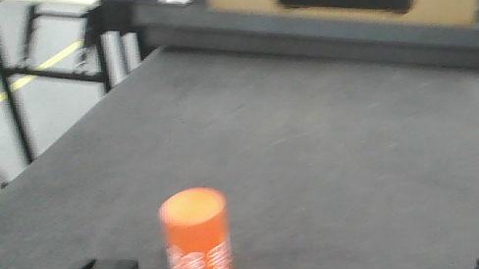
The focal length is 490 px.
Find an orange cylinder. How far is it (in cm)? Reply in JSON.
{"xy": [192, 215], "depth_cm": 37.0}
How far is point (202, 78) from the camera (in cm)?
78.6
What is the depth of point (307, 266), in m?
0.43
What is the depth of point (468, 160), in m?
0.60
